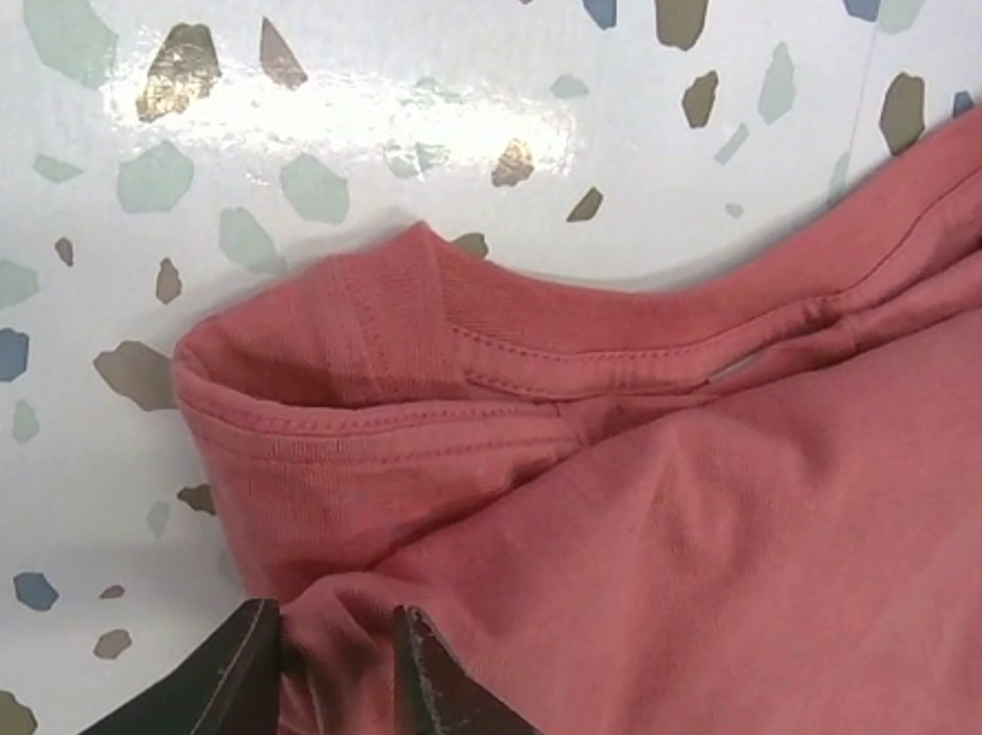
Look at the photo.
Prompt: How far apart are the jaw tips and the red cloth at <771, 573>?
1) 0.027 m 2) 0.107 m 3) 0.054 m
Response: 2)

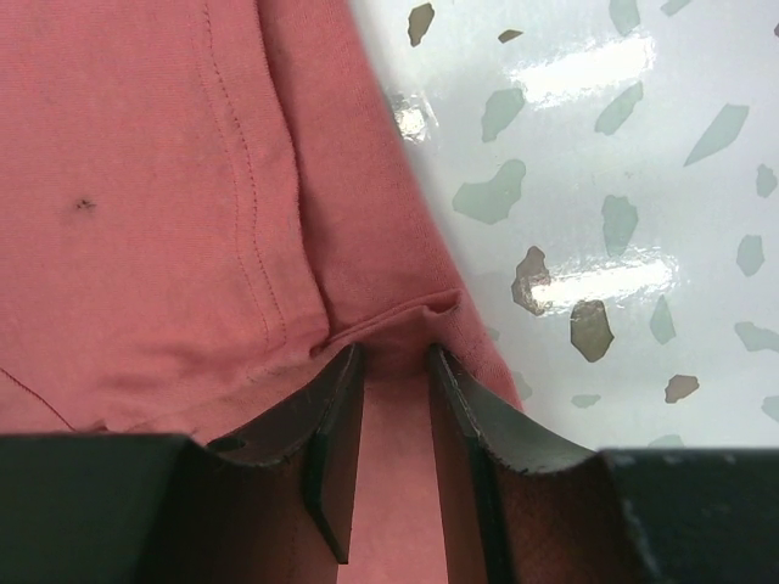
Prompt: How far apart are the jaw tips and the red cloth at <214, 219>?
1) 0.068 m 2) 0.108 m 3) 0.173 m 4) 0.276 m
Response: 1)

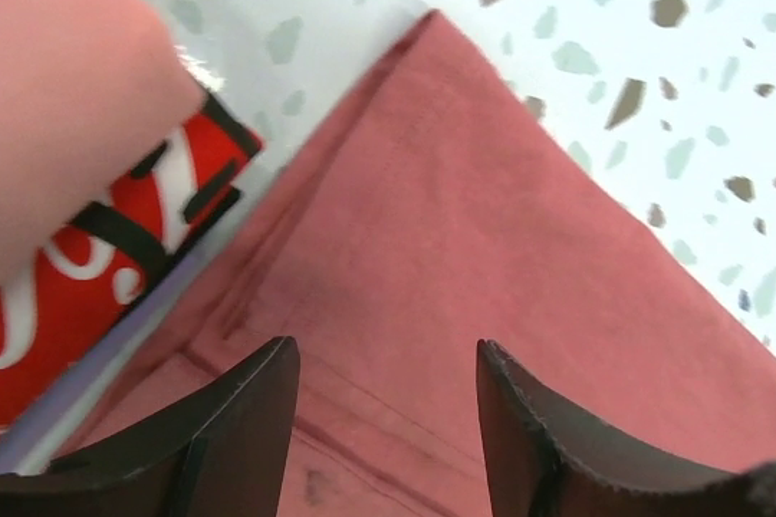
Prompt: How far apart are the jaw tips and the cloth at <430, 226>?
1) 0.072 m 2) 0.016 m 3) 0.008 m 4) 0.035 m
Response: 1)

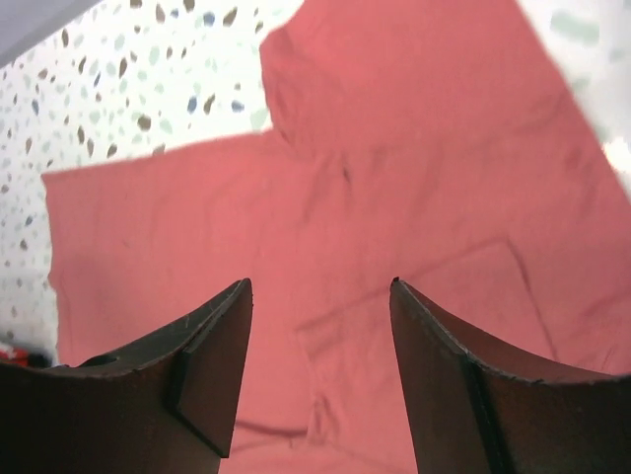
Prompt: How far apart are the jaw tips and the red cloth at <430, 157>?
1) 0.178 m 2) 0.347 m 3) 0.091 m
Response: 1)

